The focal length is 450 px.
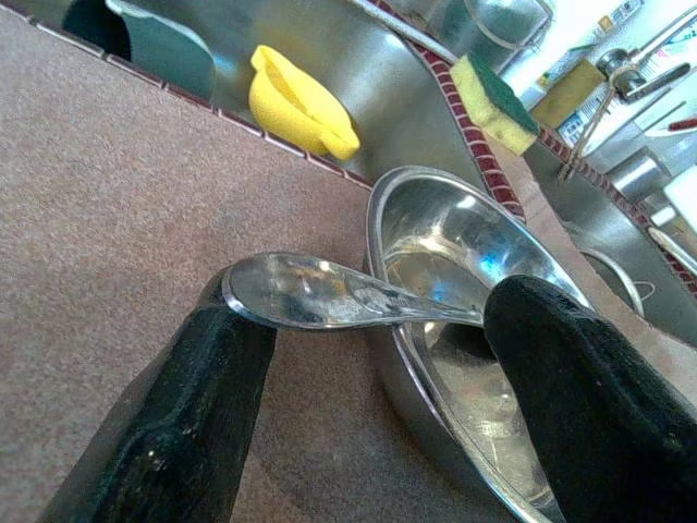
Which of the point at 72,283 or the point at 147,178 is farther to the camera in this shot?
the point at 147,178

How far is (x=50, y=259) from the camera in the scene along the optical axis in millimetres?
98

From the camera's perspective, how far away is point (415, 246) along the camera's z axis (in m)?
0.19

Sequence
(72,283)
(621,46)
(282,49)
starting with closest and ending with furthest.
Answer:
(72,283) → (282,49) → (621,46)

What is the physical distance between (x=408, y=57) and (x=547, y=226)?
0.25 m

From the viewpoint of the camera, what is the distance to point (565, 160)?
0.66 metres

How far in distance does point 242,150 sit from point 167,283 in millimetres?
71

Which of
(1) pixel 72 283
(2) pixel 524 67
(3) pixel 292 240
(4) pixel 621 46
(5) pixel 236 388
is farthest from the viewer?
(4) pixel 621 46

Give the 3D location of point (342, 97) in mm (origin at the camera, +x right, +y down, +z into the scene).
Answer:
(-13, -194, 512)

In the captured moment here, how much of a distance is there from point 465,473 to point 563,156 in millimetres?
658

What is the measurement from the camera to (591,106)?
2.136ft

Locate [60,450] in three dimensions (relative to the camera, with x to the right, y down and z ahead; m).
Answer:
(-0.054, 0.034, 0.079)

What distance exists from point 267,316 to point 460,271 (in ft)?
0.47

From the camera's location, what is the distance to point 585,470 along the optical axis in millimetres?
69

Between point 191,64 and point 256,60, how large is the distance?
0.330ft

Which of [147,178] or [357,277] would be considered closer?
[357,277]

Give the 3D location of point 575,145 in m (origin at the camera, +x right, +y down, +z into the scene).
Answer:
(0.338, -0.178, 0.663)

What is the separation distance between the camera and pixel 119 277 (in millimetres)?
105

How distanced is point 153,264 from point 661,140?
81.0 centimetres

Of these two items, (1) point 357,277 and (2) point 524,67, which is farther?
(2) point 524,67

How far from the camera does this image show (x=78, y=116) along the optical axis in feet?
0.42

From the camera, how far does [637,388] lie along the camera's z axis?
64 millimetres

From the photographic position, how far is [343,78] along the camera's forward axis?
1.635 feet
